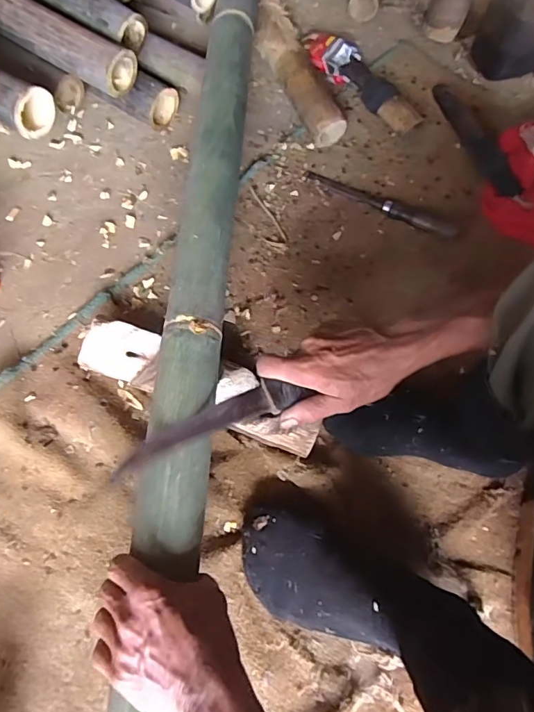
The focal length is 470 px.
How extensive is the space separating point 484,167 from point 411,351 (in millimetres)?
465

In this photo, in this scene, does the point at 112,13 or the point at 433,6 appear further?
the point at 433,6

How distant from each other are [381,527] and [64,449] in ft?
1.24

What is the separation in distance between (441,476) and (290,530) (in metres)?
0.20

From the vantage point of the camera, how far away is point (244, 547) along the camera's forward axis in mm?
531

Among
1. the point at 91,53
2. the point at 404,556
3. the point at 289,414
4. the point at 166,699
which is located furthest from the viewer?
the point at 91,53

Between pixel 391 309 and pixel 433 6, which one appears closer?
pixel 391 309

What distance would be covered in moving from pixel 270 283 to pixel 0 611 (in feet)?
1.67

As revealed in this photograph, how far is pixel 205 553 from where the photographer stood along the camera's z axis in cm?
53.1

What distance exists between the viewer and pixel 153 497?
0.45 m

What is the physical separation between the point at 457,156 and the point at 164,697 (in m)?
0.80

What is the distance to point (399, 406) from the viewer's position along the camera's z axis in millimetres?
565

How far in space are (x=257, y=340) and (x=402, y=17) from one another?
0.72m

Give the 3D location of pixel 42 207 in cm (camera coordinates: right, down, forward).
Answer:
(-34.8, -23.1, 67.5)

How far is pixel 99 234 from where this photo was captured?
2.176 ft

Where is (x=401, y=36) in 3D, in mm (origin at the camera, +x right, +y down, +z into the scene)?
(243, -595, 867)

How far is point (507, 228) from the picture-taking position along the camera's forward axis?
71.4cm

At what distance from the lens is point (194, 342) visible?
50.0 cm

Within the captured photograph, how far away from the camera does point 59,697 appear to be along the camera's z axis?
473 millimetres

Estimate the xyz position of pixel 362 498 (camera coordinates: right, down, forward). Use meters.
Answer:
(0.105, 0.160, 0.569)

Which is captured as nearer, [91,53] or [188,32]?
[91,53]

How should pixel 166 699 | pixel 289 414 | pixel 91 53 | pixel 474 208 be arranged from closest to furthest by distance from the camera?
pixel 166 699 → pixel 289 414 → pixel 91 53 → pixel 474 208

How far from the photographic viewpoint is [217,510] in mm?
551
